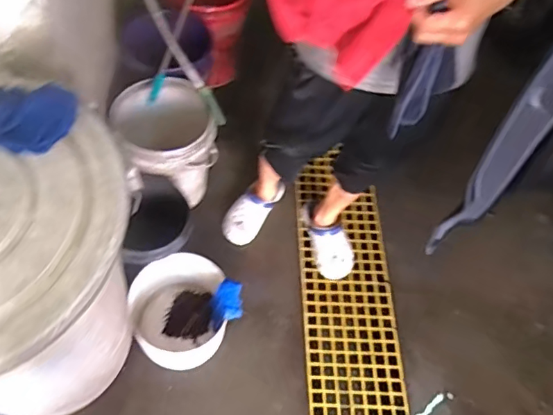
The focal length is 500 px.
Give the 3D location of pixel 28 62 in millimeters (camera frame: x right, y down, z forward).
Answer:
(-597, -348, 1147)

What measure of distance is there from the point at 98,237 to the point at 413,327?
3.958ft

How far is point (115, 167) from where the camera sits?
88.0cm

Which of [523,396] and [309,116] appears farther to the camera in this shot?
[523,396]

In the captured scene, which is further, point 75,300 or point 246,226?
point 246,226

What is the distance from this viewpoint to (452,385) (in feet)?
5.268

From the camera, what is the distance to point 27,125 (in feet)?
2.989

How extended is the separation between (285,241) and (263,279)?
0.161 meters

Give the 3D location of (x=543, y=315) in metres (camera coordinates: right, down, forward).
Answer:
(0.816, 0.335, 1.649)

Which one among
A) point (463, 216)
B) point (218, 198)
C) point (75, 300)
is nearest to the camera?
point (75, 300)

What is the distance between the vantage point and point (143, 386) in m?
1.389

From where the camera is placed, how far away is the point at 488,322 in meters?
1.681

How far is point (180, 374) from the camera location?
4.717ft

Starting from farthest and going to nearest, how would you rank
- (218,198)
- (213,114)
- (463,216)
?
1. (218,198)
2. (213,114)
3. (463,216)

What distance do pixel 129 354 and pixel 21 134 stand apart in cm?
75.9

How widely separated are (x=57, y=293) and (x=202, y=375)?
79.4 cm

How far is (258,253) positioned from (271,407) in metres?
0.483

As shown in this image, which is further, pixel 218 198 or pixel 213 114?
pixel 218 198

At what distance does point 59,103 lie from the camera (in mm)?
905

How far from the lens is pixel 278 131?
119.5 centimetres

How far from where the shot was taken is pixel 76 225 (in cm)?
82.7

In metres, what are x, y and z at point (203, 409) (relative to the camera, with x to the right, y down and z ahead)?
(-0.211, 0.579, 1.408)

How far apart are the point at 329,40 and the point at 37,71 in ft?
2.673
